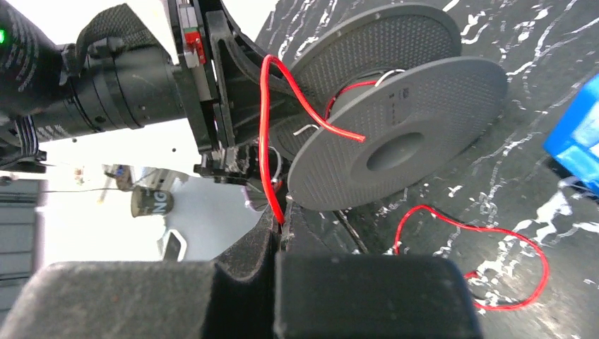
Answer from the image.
Is distance camera to the spot at (256, 63) smaller than 16 in? Answer yes or no.
Yes
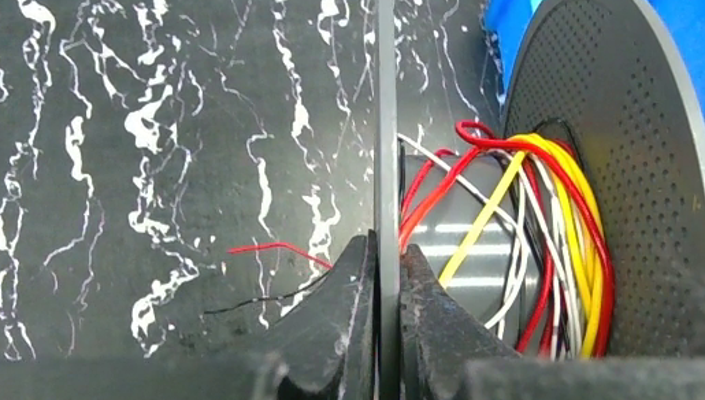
Is distance camera to the spot at (468, 33) smaller than 10 in? Answer yes or no.
No
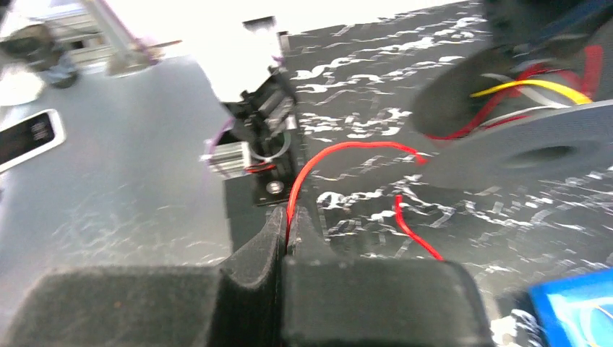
Is distance camera to the spot at (116, 251) smaller than 8 in? Answer yes or no.
No
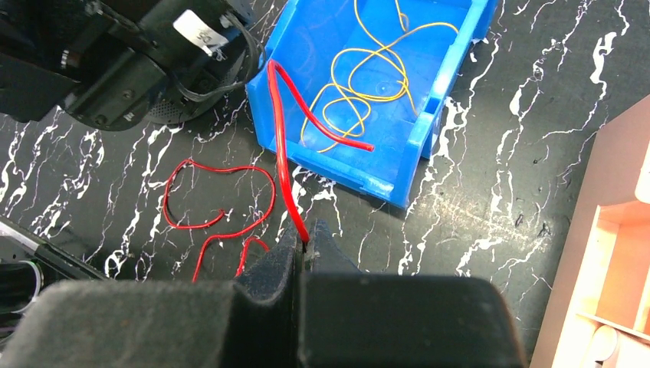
Is distance camera to the spot at (615, 241) smaller than 5 in? Answer yes or no.
No
